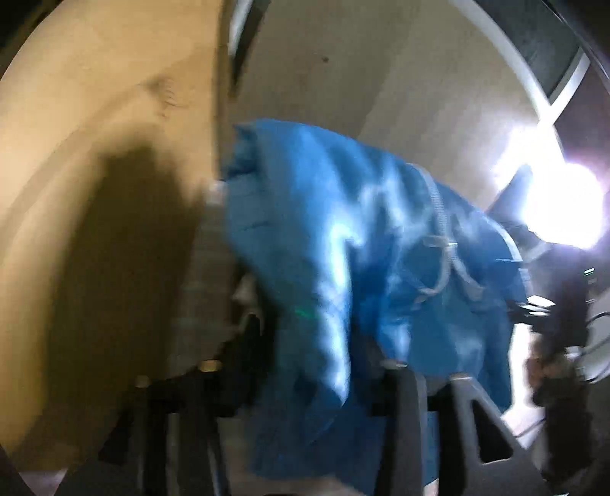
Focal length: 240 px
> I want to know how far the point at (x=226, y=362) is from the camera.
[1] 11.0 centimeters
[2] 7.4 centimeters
[2] 7.4 centimeters
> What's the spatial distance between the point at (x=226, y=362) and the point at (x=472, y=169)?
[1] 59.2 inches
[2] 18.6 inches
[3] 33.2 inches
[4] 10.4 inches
[2] 18.6 inches
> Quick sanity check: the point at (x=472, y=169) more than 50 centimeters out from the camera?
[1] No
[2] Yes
[1] No
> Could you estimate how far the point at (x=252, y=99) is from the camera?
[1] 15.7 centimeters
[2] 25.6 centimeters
[2] 25.6 centimeters
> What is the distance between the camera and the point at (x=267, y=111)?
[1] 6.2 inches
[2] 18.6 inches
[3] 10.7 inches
[3] 10.7 inches
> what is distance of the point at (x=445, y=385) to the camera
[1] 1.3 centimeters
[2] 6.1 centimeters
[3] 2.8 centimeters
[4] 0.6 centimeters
[2] 6.1 centimeters
